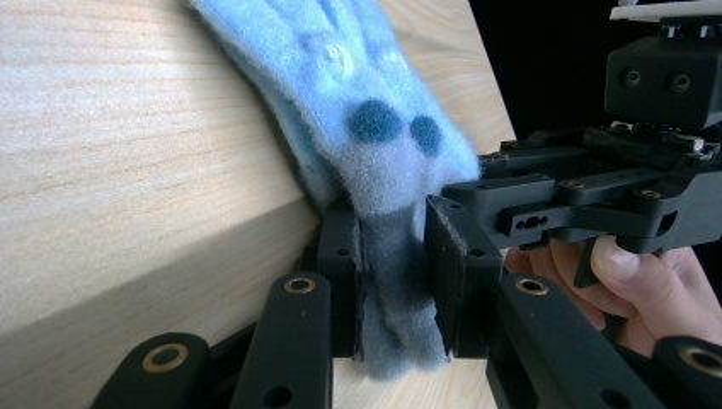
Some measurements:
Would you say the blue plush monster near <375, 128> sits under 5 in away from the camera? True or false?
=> true
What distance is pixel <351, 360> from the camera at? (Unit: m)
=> 0.105
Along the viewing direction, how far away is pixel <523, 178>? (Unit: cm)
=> 12.5
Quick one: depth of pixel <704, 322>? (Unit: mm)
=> 153
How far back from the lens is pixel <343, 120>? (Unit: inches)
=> 3.3
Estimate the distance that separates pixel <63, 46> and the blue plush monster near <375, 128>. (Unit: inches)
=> 2.4
